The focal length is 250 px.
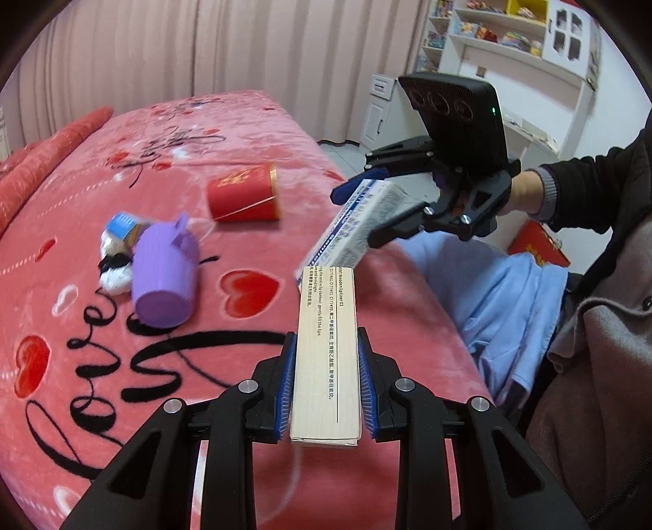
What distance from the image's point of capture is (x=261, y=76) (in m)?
1.280

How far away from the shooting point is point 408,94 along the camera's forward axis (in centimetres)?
16.8

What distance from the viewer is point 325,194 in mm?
363

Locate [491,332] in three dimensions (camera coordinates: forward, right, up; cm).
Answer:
(27.3, 22.0, -6.7)

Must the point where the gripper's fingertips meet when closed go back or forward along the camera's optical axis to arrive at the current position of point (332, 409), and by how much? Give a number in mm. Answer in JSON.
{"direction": "back", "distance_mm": 44}

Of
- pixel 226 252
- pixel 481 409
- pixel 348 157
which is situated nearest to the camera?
pixel 481 409

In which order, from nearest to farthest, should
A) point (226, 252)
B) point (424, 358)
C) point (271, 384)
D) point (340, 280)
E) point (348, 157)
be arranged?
1. point (271, 384)
2. point (340, 280)
3. point (424, 358)
4. point (226, 252)
5. point (348, 157)

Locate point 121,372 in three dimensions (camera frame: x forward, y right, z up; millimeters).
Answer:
(151, -171, -78)

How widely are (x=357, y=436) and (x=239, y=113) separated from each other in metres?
0.915

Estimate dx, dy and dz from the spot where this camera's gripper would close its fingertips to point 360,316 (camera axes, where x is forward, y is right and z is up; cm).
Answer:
(9.0, 3.3, 0.3)

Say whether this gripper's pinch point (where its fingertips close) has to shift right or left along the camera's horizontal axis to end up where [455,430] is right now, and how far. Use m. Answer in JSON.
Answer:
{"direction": "right", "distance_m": 0.043}

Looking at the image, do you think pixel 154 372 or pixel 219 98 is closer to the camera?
pixel 154 372

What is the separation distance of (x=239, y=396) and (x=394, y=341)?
16.2cm

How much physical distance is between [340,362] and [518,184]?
0.253m

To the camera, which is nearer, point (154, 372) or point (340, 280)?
point (340, 280)

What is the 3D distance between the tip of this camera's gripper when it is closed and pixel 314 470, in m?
0.091

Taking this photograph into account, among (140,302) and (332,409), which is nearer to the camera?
(332,409)

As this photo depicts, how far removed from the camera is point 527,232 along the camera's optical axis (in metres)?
1.093

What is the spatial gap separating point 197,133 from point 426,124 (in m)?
0.615

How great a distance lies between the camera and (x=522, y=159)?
695 mm

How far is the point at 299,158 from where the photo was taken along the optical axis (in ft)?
1.467

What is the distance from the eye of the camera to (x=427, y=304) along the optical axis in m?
0.247

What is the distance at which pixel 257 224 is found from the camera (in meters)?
0.288

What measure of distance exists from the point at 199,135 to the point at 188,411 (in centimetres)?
68.5

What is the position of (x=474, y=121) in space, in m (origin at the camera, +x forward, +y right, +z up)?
(0.129, 0.108, 0.114)

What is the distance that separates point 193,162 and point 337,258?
40.9 cm

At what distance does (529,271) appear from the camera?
276 millimetres
